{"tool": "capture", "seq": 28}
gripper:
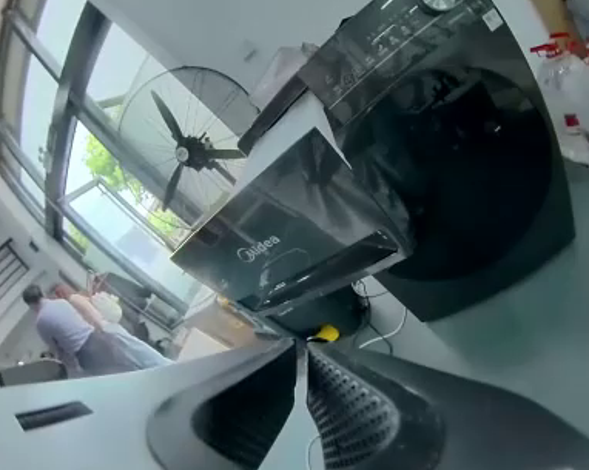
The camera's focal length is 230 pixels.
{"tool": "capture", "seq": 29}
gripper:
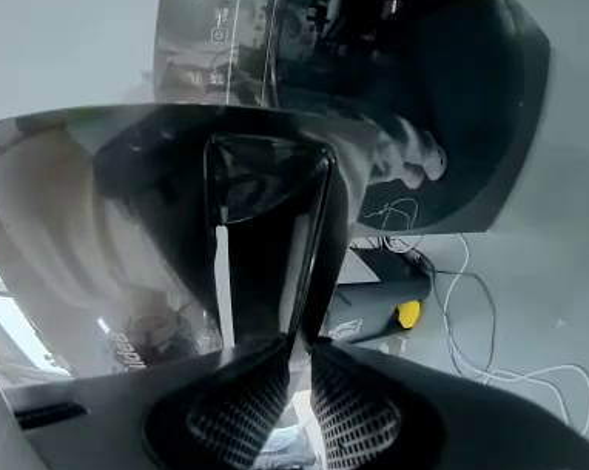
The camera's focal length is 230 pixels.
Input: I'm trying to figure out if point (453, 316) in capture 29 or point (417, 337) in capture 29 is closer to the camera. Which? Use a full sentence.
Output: Comparing how far point (453, 316) in capture 29 and point (417, 337) in capture 29 are from the camera, the nearer is point (453, 316) in capture 29.
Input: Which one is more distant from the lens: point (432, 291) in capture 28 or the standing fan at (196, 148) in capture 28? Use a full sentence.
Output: Of point (432, 291) in capture 28 and the standing fan at (196, 148) in capture 28, the one sitting further away is the standing fan at (196, 148) in capture 28.
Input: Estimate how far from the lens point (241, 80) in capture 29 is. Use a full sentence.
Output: The distance from the camera to point (241, 80) in capture 29 is 238 mm.
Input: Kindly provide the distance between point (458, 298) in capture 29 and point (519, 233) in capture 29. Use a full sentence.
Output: The segment joining point (458, 298) in capture 29 and point (519, 233) in capture 29 has a length of 306 mm.
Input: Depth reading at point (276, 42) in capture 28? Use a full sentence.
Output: Point (276, 42) in capture 28 appears at a camera distance of 920 mm.
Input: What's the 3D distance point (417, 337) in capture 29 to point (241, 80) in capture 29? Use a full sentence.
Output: The 3D distance between point (417, 337) in capture 29 and point (241, 80) in capture 29 comes to 1052 mm.
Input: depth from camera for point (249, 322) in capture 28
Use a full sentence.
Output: The range from the camera to point (249, 322) in capture 28 is 1235 mm.
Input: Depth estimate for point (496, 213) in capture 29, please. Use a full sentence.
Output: The camera sees point (496, 213) in capture 29 at a depth of 545 mm.
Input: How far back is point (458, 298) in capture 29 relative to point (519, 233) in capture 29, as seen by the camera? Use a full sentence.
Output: With point (519, 233) in capture 29 set to zero depth, point (458, 298) in capture 29 sits at 198 mm.
